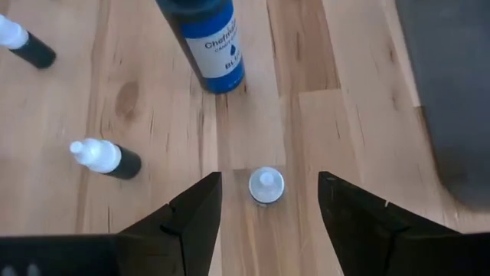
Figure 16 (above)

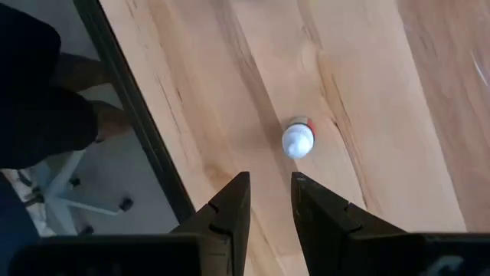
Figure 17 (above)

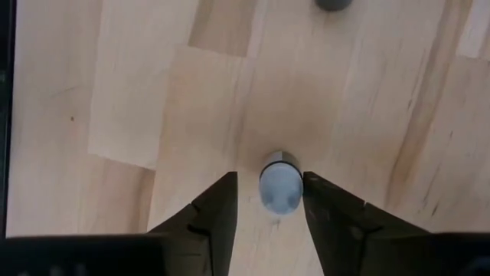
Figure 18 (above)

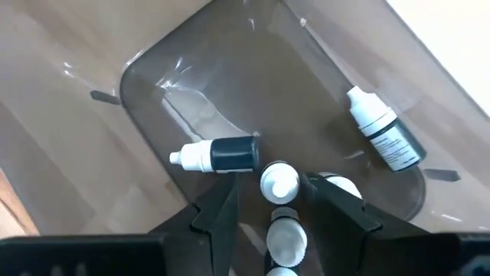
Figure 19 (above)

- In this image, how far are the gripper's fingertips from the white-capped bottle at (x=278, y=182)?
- 0.5 cm
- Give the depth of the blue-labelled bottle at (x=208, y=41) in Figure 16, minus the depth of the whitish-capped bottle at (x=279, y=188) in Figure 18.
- 2.9 cm
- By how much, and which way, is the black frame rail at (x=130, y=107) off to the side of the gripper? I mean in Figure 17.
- 10.7 cm left
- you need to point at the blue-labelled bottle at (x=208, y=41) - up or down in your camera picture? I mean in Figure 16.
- Up
